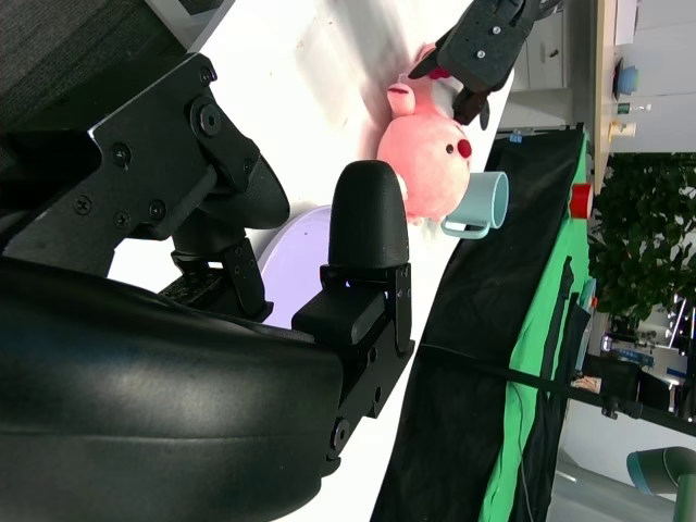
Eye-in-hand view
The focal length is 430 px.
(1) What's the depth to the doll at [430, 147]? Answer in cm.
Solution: approx. 44.4 cm
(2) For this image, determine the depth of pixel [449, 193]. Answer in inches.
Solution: approx. 18.3 in
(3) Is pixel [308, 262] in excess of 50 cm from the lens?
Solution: no
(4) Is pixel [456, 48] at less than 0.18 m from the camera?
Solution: no
